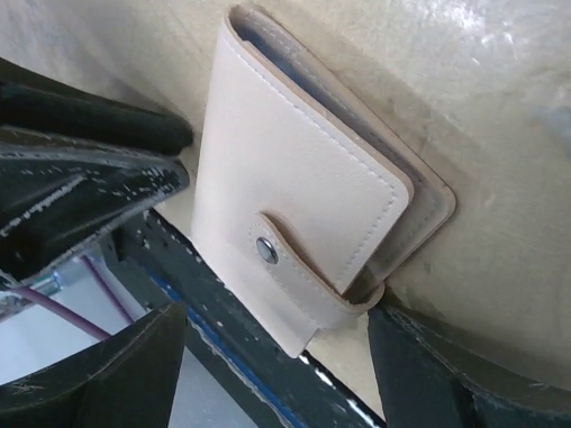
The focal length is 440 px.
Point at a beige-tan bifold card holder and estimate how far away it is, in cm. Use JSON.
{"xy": [314, 199], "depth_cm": 11.8}
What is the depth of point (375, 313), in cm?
13.9
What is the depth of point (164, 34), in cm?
16.4
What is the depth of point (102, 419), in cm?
8.1
